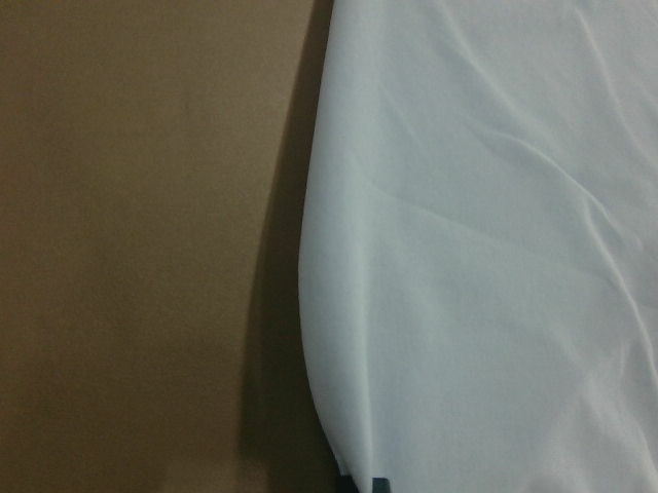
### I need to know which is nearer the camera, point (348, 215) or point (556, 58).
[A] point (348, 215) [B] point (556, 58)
A

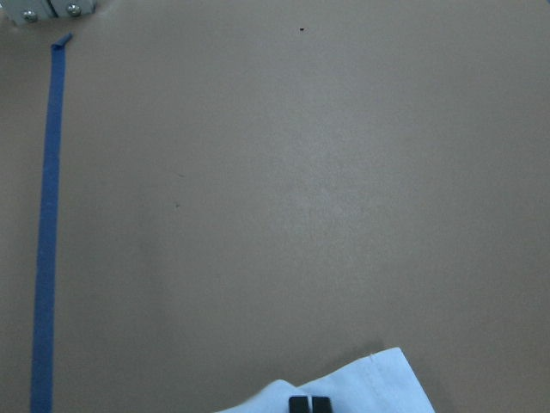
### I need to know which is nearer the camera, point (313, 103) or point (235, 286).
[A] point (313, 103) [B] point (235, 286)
B

